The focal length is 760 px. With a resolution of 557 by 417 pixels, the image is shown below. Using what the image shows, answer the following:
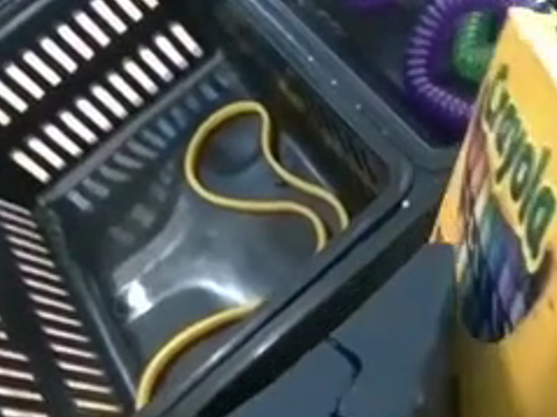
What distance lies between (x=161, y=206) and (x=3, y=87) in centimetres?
6.2

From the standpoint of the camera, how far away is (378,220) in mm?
157

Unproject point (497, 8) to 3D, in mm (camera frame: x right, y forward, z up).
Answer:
(62, 209, 58)

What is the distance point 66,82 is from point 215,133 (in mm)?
51

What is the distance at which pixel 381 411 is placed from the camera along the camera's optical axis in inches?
2.48

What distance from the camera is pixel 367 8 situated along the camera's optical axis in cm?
25.0

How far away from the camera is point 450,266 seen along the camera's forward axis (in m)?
0.094

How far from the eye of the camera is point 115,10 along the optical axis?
26.6 cm

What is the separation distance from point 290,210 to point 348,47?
61mm

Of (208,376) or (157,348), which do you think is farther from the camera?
(157,348)

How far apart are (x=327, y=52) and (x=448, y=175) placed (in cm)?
5.3

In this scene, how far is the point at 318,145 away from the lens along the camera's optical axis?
22.6 centimetres

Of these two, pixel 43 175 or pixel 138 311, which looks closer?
pixel 138 311

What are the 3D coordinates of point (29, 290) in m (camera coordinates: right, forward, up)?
(-0.070, 0.244, -0.023)

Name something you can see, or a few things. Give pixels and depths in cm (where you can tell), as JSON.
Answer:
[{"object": "yellow rubber band", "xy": [238, 185]}, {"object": "yellow-and-green crayon box", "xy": [553, 210], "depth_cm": 7.0}]

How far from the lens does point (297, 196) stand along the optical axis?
240 mm

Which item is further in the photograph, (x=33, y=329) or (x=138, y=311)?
(x=138, y=311)

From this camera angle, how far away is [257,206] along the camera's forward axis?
0.245 metres
